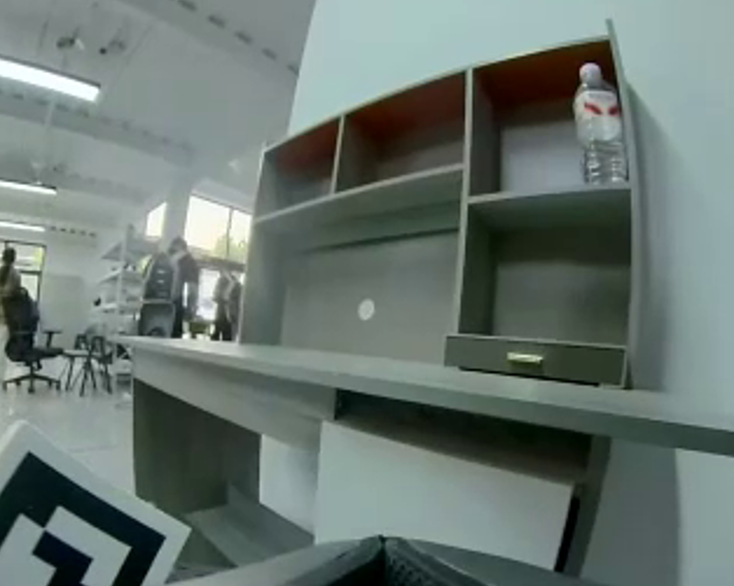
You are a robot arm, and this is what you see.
lens-to-bottle near 594,122 distance	446 millimeters.
lens-to-spot at 503,360 distance	416 millimeters.
lens-to-drawer near 541,358 distance	386 millimeters.
lens-to-spot at 237,103 distance	3079 millimeters.
